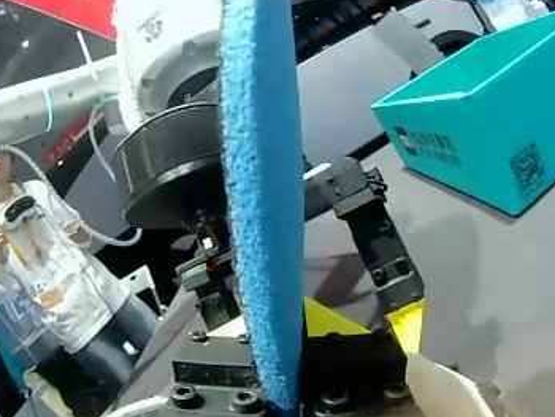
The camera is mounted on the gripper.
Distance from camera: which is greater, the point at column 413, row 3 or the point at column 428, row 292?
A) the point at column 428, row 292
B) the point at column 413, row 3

B

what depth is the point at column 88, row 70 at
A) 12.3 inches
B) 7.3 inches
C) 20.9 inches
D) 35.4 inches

C

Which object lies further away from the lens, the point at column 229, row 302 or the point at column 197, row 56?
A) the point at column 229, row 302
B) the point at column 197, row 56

A

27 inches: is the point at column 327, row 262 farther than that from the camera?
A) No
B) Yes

A

